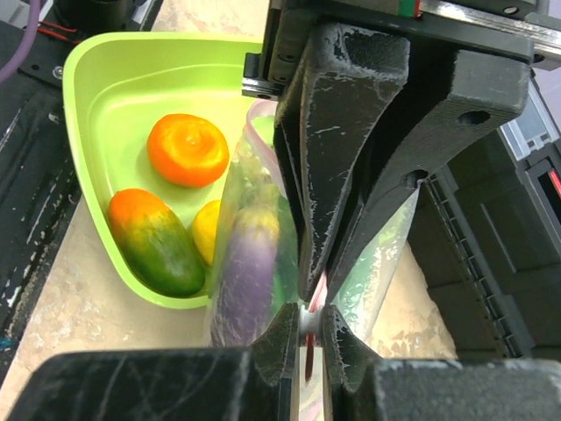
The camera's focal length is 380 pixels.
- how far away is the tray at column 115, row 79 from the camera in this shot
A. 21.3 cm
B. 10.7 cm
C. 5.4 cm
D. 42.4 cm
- D. 42.4 cm
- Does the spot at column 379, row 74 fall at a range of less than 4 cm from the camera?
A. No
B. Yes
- A. No
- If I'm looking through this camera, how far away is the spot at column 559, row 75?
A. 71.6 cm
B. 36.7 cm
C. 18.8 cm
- A. 71.6 cm
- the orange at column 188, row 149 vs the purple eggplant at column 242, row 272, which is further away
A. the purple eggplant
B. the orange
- B. the orange
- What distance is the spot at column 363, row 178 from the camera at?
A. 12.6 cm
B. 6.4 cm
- A. 12.6 cm
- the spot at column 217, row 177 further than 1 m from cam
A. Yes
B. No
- B. No
